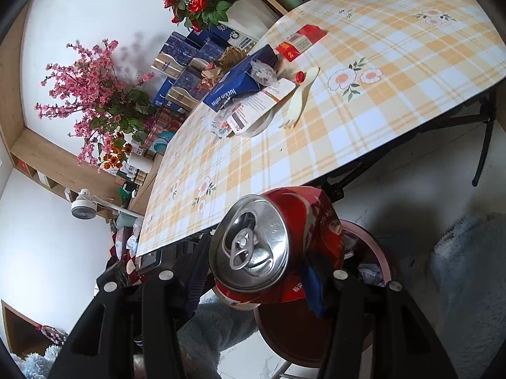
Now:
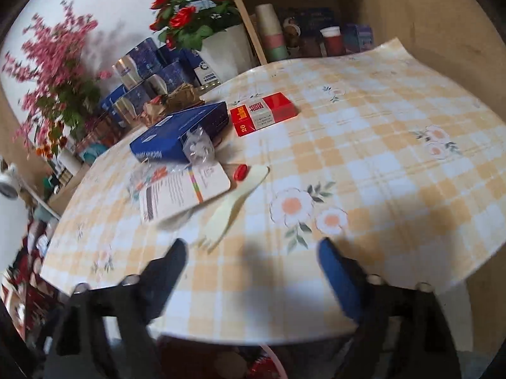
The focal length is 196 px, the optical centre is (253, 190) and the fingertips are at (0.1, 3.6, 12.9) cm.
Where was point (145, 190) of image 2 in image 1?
[231, 116]
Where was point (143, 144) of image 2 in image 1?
[215, 94]
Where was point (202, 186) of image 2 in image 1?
[276, 93]
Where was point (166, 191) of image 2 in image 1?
[248, 108]
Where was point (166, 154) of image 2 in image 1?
[239, 88]
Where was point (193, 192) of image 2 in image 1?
[270, 99]
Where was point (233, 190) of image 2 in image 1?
[298, 87]
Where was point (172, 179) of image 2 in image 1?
[250, 100]
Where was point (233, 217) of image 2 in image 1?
[304, 100]
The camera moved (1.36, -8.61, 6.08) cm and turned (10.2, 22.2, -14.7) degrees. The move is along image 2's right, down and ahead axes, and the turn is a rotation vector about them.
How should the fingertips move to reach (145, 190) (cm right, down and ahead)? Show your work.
In image 1: (231, 116)
Lens distortion: too large to triangulate
Depth ≈ 22.3 cm
Right of the camera ≈ -13.8 cm
Down from the camera ≈ 0.1 cm
From the fingertips = (right, down, depth) - fingertips = (-13.8, 0.1, 22.3) - (0.1, 3.6, 12.9) = (-13.9, -3.5, 9.4) cm
Would the fingertips close on that exact spot? no
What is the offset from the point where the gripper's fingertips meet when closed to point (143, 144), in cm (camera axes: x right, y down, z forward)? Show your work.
In image 1: (215, 94)
Lens distortion: too large to triangulate
Depth ≈ 27.5 cm
Right of the camera ≈ -17.8 cm
Down from the camera ≈ -7.4 cm
From the fingertips = (right, down, depth) - fingertips = (-17.8, -7.4, 27.5) - (0.1, 3.6, 12.9) = (-17.9, -11.0, 14.6) cm
Would the fingertips close on that exact spot? no
